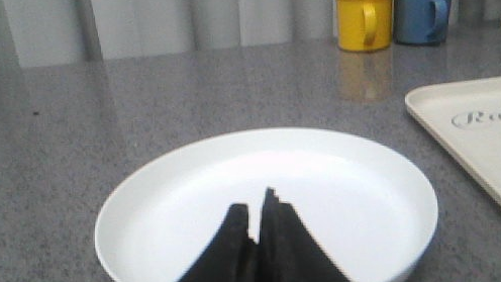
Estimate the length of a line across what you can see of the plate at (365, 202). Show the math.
Actual size: about 17.7 cm
Opposite edges: (97, 220), (437, 212)
Apparent size = sqrt((437 - 97)^2 + (220 - 212)^2) = 340 px
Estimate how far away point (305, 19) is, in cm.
72.3
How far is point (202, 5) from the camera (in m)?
0.70
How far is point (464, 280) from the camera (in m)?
0.23
